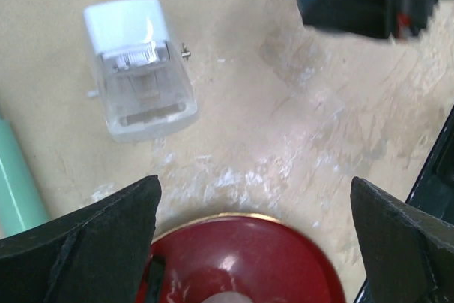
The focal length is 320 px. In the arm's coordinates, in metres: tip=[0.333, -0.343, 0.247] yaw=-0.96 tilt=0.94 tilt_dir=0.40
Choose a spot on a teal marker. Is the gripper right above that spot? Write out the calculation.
Teal marker: at (4, 169)
Where the gripper would land: (205, 164)
Error right in the image ≈ -0.179 m
Error up in the image ≈ -0.003 m
Image right, in the arm's axes = (cos(yaw), sin(yaw)) = (cos(-0.96), sin(-0.96)) = (0.574, -0.819)
Image up, in the arm's axes = (-sin(yaw), cos(yaw)) = (0.819, 0.574)
Move = error right × image right + error up × image up = -0.179 × (0.574, -0.819) + (-0.003) × (0.819, 0.574) = (-0.105, 0.145) m
Goal = tip + move = (0.333, -0.343) + (-0.105, 0.145) = (0.228, -0.198) m
Distance to move = √((-0.105)² + 0.145²) = 0.179 m
Lined up (within 0.02 m)? 0.179 ≥ 0.02, so no
